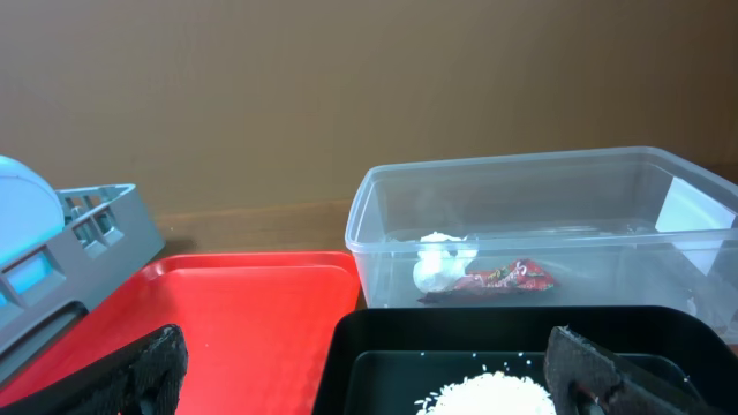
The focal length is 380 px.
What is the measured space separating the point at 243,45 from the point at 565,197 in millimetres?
482

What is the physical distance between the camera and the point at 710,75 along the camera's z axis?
20.25 inches

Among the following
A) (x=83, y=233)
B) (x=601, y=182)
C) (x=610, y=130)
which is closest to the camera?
(x=601, y=182)

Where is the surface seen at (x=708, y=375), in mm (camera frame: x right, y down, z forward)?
(230, 113, 249)

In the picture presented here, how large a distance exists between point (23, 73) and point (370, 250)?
0.68 m

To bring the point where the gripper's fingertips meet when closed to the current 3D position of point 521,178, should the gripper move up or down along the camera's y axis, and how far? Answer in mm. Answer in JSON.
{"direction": "up", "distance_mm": 68}

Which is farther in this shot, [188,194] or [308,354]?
[188,194]

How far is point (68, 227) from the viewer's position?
1.372ft

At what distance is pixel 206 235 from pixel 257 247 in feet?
0.36

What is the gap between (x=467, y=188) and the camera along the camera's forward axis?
0.44m

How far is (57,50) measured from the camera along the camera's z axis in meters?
0.57

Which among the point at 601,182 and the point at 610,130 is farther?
the point at 610,130

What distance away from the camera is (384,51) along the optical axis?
0.54m

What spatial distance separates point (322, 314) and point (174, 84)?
1.453ft

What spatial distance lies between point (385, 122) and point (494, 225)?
0.23 meters

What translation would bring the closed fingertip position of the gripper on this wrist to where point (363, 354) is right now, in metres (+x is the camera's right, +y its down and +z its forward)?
(-0.001, 0.093, 0.229)

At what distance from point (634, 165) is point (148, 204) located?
743mm

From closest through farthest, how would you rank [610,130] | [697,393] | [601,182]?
[697,393]
[601,182]
[610,130]

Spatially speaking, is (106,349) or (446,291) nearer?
(446,291)

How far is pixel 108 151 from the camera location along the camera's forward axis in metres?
0.64

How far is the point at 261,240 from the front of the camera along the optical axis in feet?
1.78

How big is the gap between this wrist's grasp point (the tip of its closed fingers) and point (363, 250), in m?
0.20

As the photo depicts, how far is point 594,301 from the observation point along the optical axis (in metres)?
0.29

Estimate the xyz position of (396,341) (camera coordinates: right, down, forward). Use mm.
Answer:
(26, 116, 323)

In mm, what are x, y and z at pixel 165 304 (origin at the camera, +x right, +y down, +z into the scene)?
(-229, 112, 426)

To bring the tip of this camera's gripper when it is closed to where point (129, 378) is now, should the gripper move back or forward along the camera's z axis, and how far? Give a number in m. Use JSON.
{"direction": "back", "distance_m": 0.022}

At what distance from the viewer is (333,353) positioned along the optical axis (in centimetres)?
28.6
